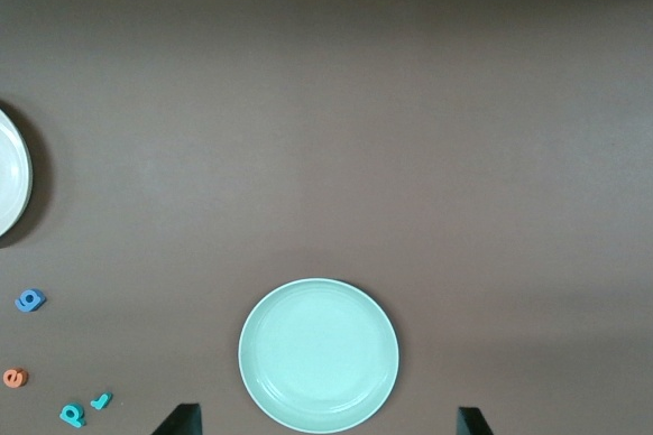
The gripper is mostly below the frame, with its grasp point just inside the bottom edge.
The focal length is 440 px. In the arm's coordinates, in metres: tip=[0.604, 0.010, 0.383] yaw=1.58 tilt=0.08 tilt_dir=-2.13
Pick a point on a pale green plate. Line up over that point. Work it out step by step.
Pale green plate: pixel (318, 341)
Spot straight below the gripper: (369, 282)
Gap right in the picture ≈ -0.067 m
Gap up in the picture ≈ -0.075 m
Picture right, in the arm's axes = (cos(yaw), sin(yaw)) = (cos(1.58), sin(1.58)) = (-0.009, 1.000)
Picture up, in the arm's axes = (-sin(yaw), cos(yaw)) = (-1.000, -0.009)
Move = gap right × picture right + gap up × picture up = -0.067 × (-0.009, 1.000) + (-0.075) × (-1.000, -0.009) = (0.076, -0.066) m
Goal = tip + move = (0.604, 0.010) + (0.076, -0.066) = (0.680, -0.056) m
Length of the move = √(0.076² + (-0.066)²) = 0.101 m
Lined up before moving (within 0.02 m)? 0.101 ≥ 0.02, so no
